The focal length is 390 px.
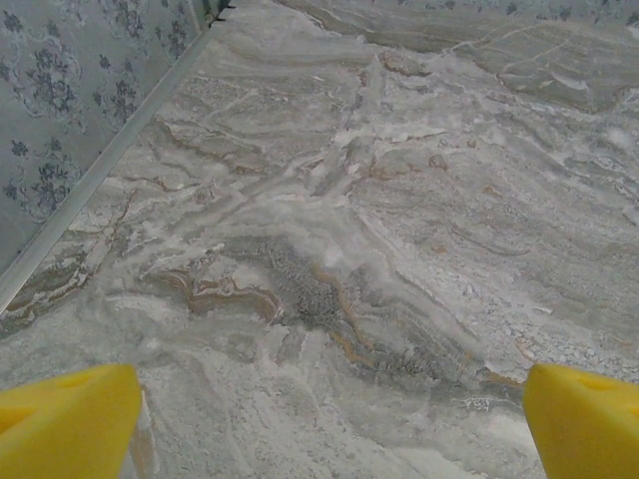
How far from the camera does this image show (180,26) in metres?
0.45

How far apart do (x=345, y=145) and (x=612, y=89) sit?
233mm

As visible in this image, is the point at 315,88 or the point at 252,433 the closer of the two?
the point at 252,433

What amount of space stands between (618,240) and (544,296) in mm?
68

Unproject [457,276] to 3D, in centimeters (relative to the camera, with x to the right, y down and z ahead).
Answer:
(8.3, 2.2, 23.1)

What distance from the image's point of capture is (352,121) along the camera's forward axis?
1.014 feet

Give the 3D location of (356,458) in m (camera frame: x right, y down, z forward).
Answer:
(0.018, 0.102, 0.180)

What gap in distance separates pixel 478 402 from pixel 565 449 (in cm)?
12.5

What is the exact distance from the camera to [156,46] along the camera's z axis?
420mm

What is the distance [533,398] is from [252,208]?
8.13 inches

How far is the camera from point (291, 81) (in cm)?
34.0

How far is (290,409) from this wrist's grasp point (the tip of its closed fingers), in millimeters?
113

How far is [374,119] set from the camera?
31.0 cm

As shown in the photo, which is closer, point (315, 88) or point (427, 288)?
point (427, 288)

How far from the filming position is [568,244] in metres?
0.24

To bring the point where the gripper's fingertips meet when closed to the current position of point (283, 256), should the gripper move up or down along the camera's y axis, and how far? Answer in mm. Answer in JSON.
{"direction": "up", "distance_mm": 24}

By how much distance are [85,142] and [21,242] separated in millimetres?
124

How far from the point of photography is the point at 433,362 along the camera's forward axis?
20.4cm

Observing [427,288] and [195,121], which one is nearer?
[427,288]

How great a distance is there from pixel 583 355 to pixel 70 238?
1.023 ft

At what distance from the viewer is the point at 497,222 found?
252 millimetres

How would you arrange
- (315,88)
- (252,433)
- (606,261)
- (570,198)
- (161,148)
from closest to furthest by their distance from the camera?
(252,433) → (606,261) → (570,198) → (161,148) → (315,88)

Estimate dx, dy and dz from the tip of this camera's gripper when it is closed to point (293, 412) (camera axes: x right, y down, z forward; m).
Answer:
(-0.014, 0.051, 0.099)

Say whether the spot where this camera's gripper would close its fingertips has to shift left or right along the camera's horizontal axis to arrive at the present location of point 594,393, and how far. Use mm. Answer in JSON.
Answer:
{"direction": "right", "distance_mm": 50}

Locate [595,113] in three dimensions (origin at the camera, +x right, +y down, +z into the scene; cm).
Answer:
(22.1, -10.0, 30.7)

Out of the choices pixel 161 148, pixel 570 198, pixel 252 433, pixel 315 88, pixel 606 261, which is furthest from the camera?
pixel 315 88

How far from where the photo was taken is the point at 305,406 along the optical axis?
0.19m
